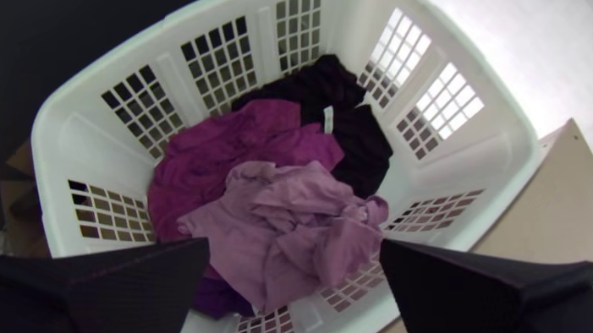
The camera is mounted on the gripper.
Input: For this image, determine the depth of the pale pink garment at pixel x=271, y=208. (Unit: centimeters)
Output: About 40.4 cm
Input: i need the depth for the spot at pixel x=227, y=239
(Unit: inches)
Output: About 15.2 in
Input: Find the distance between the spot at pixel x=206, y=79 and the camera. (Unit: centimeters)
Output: About 42.5 cm
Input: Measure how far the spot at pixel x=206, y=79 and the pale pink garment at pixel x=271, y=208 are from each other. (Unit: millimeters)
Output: About 221 mm
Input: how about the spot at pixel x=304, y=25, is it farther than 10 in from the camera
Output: Yes
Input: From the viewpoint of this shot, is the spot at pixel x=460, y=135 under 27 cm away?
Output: No
